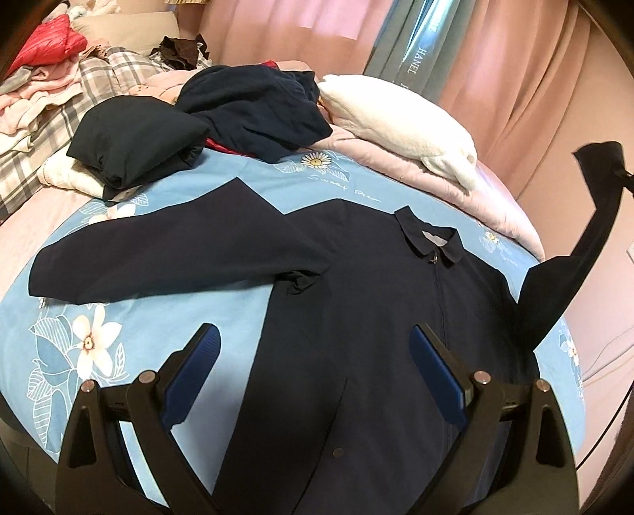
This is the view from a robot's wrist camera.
In terms of distance to the camera, between point 308,420 and point 305,85 the larger belongs to point 305,85.
From the viewpoint of this photo, point 159,101 is 387 mm away.
The estimated distance from point 231,392 to point 159,101 is 608 mm.
Measured from the camera, point 439,134 is 570 mm away.
The depth of point 399,320 is 316 mm.
From the viewpoint of this photo, point 231,392 is 207 mm away.
The estimated depth of point 488,134 from the camera is 1047 mm.
